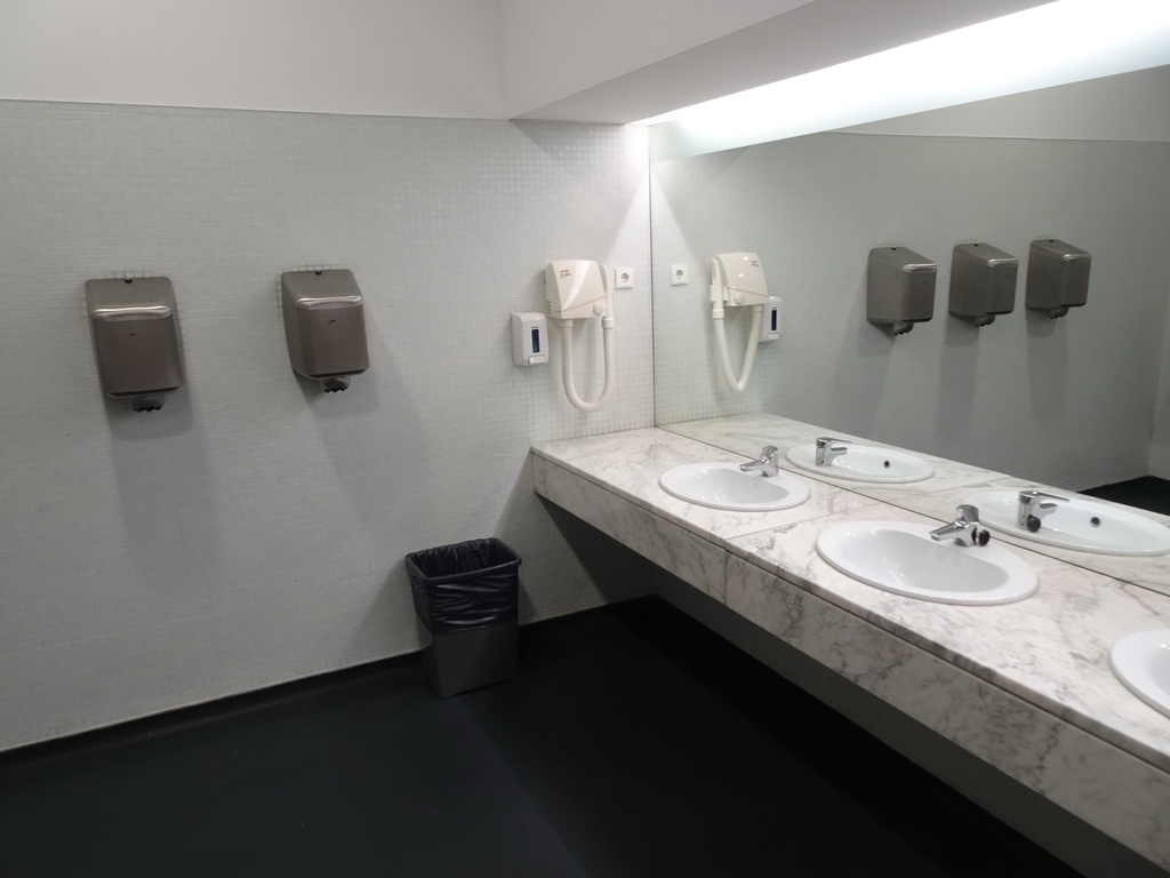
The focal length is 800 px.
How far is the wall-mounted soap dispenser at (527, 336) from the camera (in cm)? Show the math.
Opposite edges: (529, 312), (529, 366)
Real span ~ 20.2 cm
Span in the image = 366 - 312 = 54 px
Depth = focal length * real span / span in the image = 800 * 20.2 / 54 = 299.3 cm
